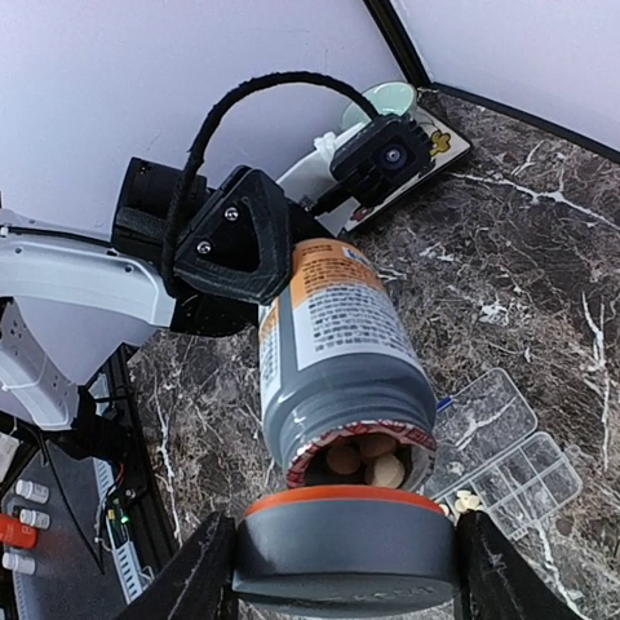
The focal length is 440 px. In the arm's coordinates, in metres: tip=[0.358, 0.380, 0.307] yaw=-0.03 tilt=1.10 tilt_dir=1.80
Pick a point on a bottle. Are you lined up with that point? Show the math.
Bottle: at (344, 380)
Spot straight below the gripper: (345, 535)
Offset right in the image ≈ 0.000 m
Offset up in the image ≈ 0.041 m
Image right, in the arm's axes = (cos(yaw), sin(yaw)) = (cos(-0.03), sin(-0.03)) = (1.000, -0.030)
Image up, in the arm's axes = (-sin(yaw), cos(yaw)) = (0.030, 1.000)
Move = offset right * image right + offset up * image up = 0.000 * (1.000, -0.030) + 0.041 * (0.030, 1.000) = (0.001, 0.041) m
New position = tip + move = (0.358, 0.380) + (0.001, 0.041) = (0.359, 0.421) m
Length of the move = sqrt(0.001^2 + 0.041^2) = 0.041 m
Lined up (within 0.02 m)? 0.041 >= 0.02, so no
